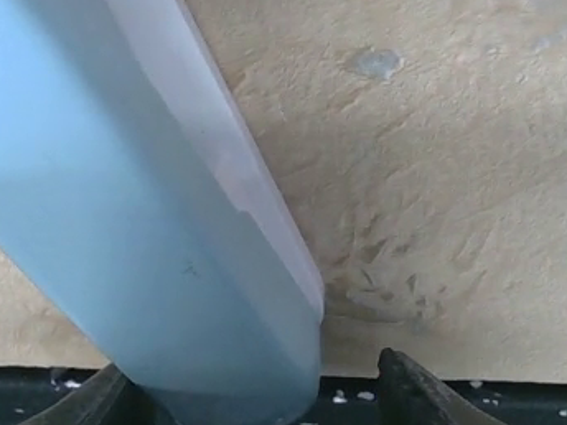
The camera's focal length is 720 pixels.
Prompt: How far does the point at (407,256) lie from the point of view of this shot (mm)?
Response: 148

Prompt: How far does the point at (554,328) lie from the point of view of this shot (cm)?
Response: 15.1

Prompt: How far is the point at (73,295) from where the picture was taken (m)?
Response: 0.106

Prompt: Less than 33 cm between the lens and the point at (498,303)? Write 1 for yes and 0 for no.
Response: 1

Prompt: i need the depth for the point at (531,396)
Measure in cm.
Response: 15.8

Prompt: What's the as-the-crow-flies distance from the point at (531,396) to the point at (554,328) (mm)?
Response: 18

